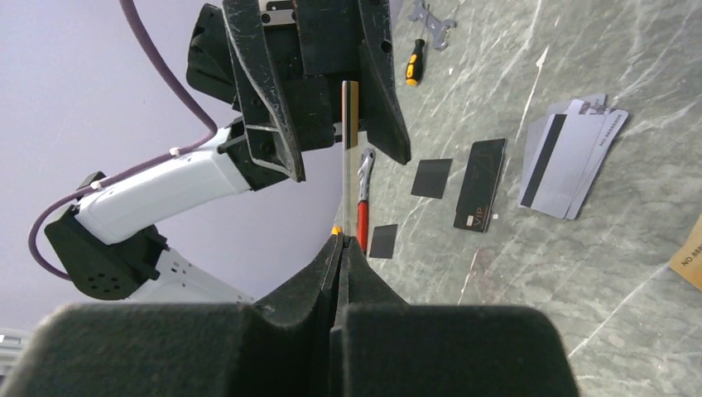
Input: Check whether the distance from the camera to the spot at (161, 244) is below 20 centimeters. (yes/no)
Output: no
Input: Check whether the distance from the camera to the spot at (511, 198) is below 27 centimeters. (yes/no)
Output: no
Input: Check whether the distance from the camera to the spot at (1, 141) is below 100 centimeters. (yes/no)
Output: yes
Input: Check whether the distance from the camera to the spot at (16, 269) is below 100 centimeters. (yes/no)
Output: yes
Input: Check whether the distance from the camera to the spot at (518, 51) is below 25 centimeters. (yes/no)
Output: no
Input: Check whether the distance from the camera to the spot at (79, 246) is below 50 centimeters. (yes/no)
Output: yes
